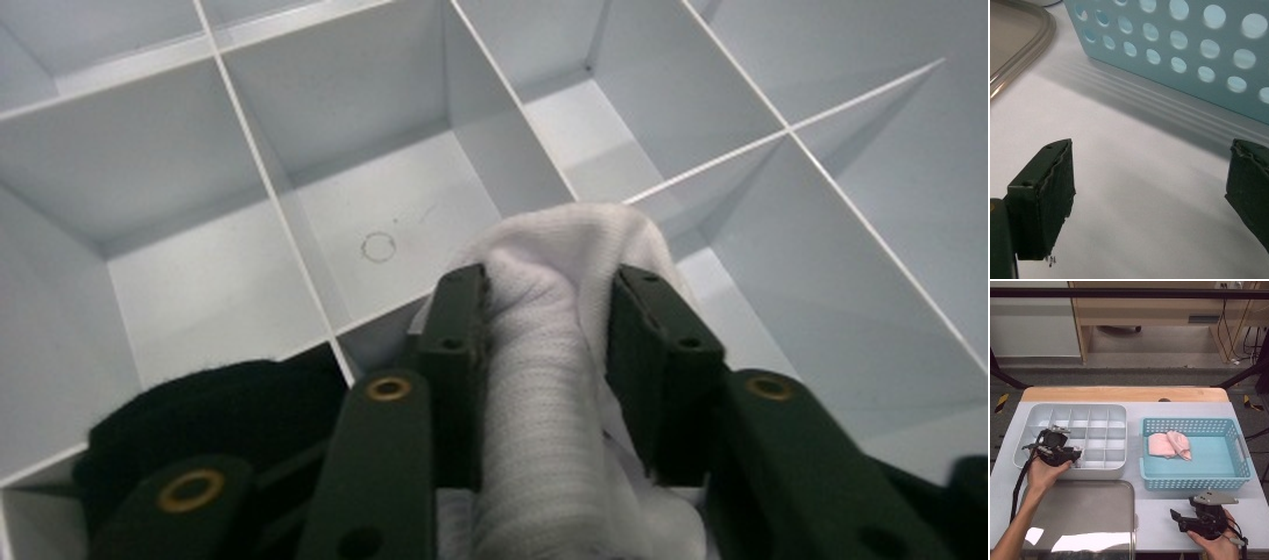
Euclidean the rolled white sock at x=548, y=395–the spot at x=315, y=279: 0.062 m
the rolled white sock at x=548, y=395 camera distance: 0.082 m
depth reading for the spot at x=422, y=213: 0.173 m
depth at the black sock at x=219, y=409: 0.085 m
